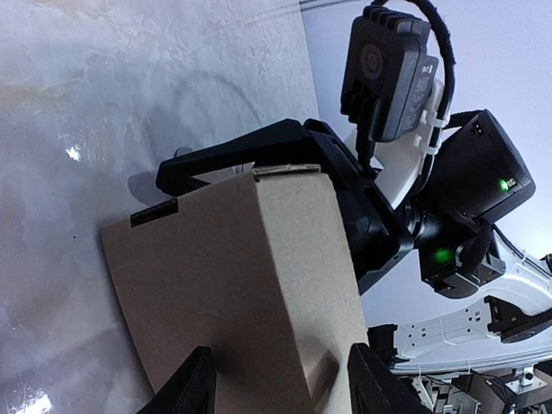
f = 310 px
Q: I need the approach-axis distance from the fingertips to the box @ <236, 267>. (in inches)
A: approx. 0.4 in
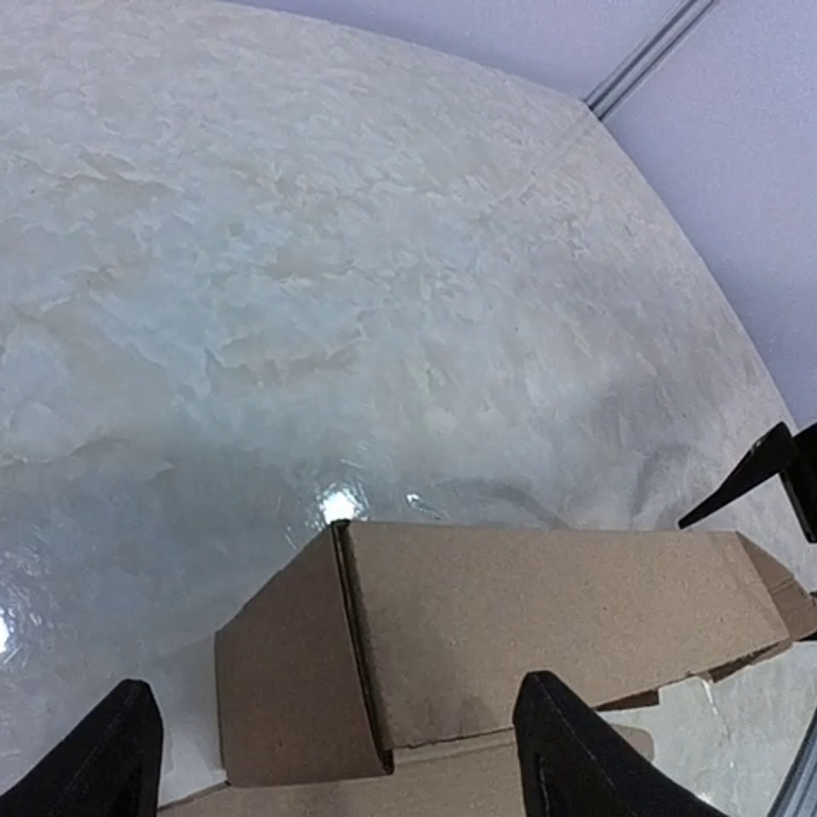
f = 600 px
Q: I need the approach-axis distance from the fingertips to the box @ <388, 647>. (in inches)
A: approx. 0.5 in
